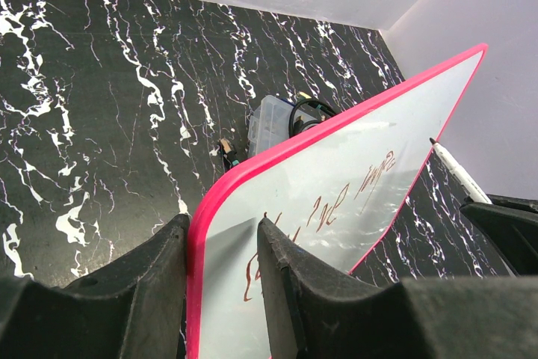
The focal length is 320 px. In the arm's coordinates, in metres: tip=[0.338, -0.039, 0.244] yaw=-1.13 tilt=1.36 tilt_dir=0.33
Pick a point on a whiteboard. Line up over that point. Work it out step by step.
Whiteboard: at (329, 183)
Spot straight below the gripper: (222, 221)
Offset right in the picture: about 0.077 m
Offset up in the picture: about 0.039 m
Picture right, in the arm's axes = (cos(yaw), sin(yaw)) = (cos(-1.13), sin(-1.13)) = (0.427, -0.904)
Picture up, in the arm's axes = (-sin(yaw), cos(yaw)) = (0.904, 0.427)
Move = offset right * picture right + offset up * picture up = 0.077 * (0.427, -0.904) + 0.039 * (0.904, 0.427) = (0.068, -0.053) m
Target = tip + move = (0.338, -0.039) + (0.068, -0.053) = (0.406, -0.092) m
Distance to move = sqrt(0.068^2 + (-0.053)^2) = 0.086 m
Lined up to begin with (within 0.02 m)? 0.086 >= 0.02, so no
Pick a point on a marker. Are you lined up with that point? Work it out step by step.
Marker: at (478, 196)
Spot straight below the gripper: (222, 221)
Offset right in the picture: about 0.258 m
Offset up in the picture: about 0.066 m
Picture right, in the arm's axes = (cos(yaw), sin(yaw)) = (cos(-1.13), sin(-1.13)) = (0.427, -0.904)
Picture up, in the arm's axes = (-sin(yaw), cos(yaw)) = (0.904, 0.427)
Move = offset right * picture right + offset up * picture up = 0.258 * (0.427, -0.904) + 0.066 * (0.904, 0.427) = (0.170, -0.205) m
Target = tip + move = (0.338, -0.039) + (0.170, -0.205) = (0.508, -0.244) m
Distance to move = sqrt(0.170^2 + (-0.205)^2) = 0.266 m
Lined up (within 0.02 m)? 0.266 >= 0.02, so no
